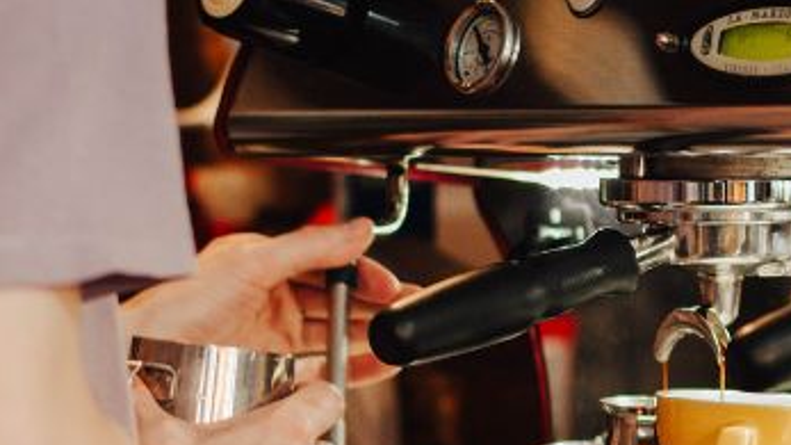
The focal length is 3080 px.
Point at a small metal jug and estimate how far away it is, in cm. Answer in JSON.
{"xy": [210, 377], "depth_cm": 148.4}
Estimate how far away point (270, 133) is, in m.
1.55
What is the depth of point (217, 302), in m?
1.61
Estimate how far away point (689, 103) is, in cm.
140.6
